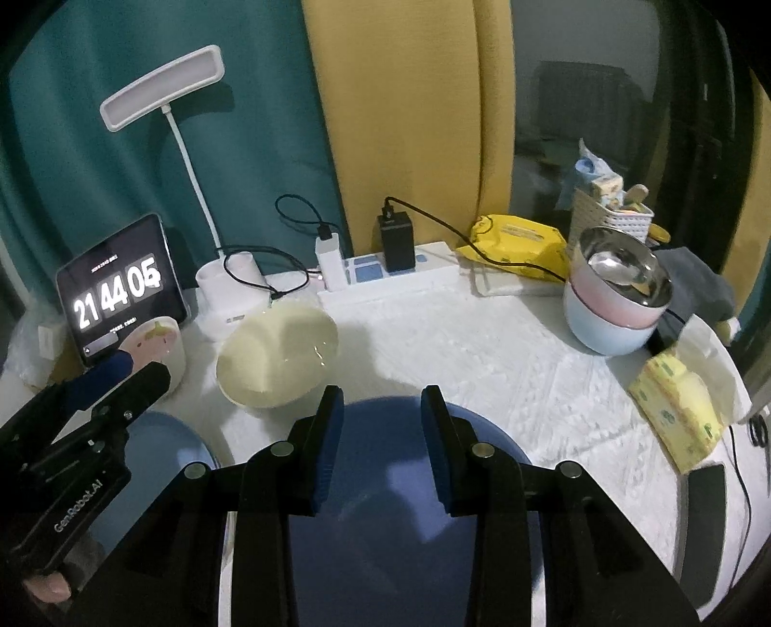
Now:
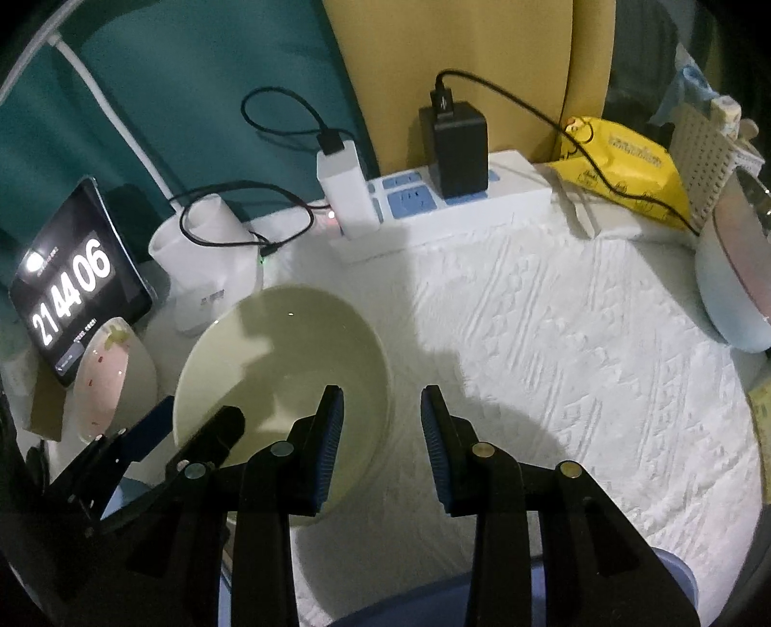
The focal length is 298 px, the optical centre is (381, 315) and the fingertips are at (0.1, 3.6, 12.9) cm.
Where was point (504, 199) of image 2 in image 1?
[425, 273]
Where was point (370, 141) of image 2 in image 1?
[349, 233]
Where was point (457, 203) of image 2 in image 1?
[396, 274]
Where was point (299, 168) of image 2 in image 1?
[303, 245]
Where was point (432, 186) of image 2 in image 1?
[382, 264]
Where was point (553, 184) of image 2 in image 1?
[462, 262]
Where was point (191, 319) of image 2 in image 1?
[218, 330]
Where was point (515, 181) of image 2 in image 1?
[435, 261]
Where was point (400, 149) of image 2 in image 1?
[367, 240]
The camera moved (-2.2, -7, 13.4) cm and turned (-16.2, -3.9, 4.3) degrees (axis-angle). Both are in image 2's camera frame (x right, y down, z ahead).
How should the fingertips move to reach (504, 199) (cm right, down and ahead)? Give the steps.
Match in image 1: (425, 273)
Lens distortion: too large to triangulate
Estimated depth ≈ 20.3 cm
Right of the camera ≈ 9.5 cm
Down from the camera ≈ -8.9 cm
From the fingertips = (right, down, depth) - fingertips = (9.5, -8.9, 20.3) - (0.1, 3.6, 12.9) = (9.4, -12.5, 7.4) cm
Would closing now pinch that exact spot? no
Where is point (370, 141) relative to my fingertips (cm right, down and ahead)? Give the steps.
Match in image 1: (349, 233)
Lens distortion: large, but it has little effect on this depth
Without the rotation = (349, 233) rotated by (16.2, 3.9, -4.3) degrees = (356, 135)
Shift in x = 356 - 370 = -14 px
Pixels from centre = 356 - 381 = -25 px
Depth = (focal length · move right - pixels from centre · move ahead) / shift = (298 · (-2.2) - (-25) · 13.4) / (-14) = (-655.6 - (-335)) / (-14) = -320.6 / (-14) = 22.9 cm
Right of the camera ≈ -1.0 cm
Down from the camera ≈ -15.3 cm
From the fingertips = (right, down, depth) - fingertips = (-1.0, -15.3, 22.9) - (0.1, 3.6, 12.9) = (-1.1, -18.9, 10.0) cm
Would closing now pinch that exact spot? no
